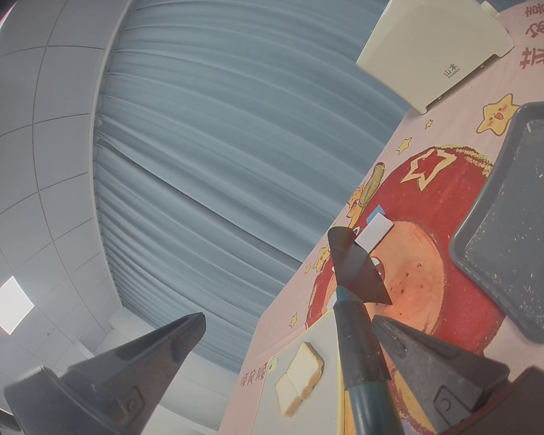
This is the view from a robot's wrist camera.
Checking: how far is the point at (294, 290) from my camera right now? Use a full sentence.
The camera sees the point at (294, 290) at a depth of 48.8 cm.
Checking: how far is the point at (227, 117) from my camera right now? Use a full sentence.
The camera sees the point at (227, 117) at a depth of 88.7 cm.
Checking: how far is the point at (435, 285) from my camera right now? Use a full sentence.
The camera sees the point at (435, 285) at a depth of 10.4 cm.
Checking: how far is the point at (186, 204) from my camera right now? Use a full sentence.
The camera sees the point at (186, 204) at a depth of 118.4 cm.
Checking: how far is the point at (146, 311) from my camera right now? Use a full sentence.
The camera sees the point at (146, 311) at a depth of 226.3 cm.
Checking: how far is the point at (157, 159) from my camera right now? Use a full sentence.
The camera sees the point at (157, 159) at a depth of 112.4 cm.
